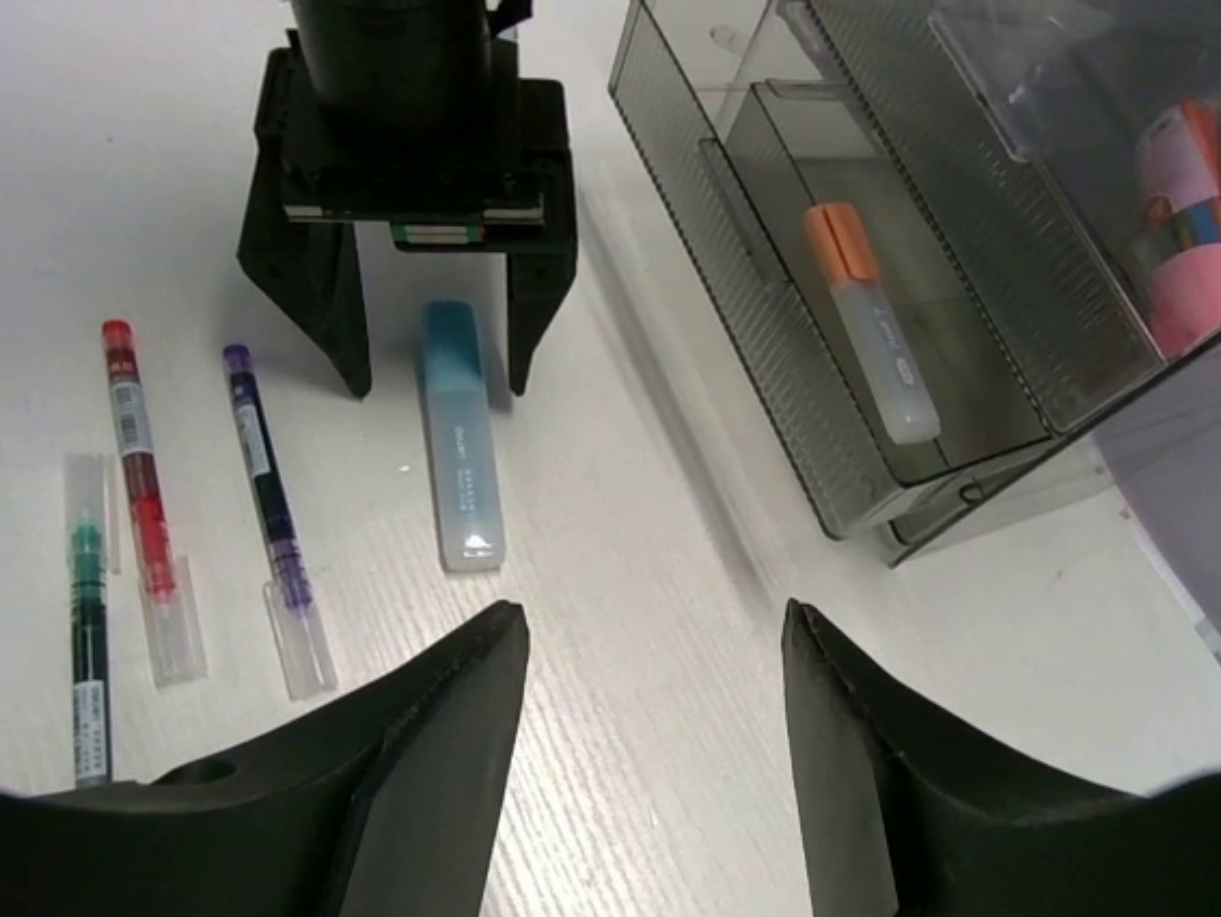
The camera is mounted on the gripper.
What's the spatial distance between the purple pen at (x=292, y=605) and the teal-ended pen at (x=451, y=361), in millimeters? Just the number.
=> 116
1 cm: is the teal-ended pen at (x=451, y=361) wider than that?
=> yes
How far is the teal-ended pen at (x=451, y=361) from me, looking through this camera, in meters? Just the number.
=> 0.34
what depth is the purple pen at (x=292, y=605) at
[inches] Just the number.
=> 12
